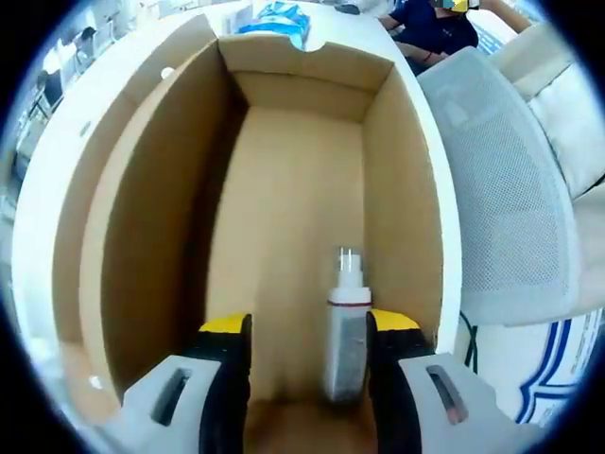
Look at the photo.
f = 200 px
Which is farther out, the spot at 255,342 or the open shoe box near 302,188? The open shoe box near 302,188 is further away.
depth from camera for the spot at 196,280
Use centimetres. Roughly 13.4 cm.
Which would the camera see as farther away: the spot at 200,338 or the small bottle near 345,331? The small bottle near 345,331, it's more distant.
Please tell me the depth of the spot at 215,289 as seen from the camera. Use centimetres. Approximately 13.5 cm.
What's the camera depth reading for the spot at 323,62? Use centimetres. The depth is 12.7 cm.
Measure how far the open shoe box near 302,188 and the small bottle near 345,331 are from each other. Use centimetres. 11.7 cm or so.
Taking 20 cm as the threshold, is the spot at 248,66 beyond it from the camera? No.
